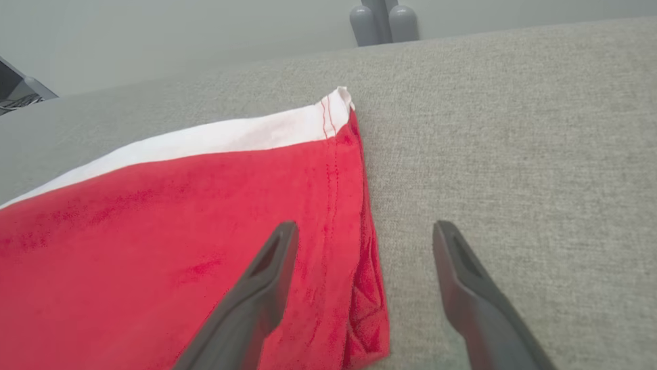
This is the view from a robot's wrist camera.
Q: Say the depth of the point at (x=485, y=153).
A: Somewhere near 6.1 in.
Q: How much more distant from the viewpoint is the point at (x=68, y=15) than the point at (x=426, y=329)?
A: Something like 24.0 in.
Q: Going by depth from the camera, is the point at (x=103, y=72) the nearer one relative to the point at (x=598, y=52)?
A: nope
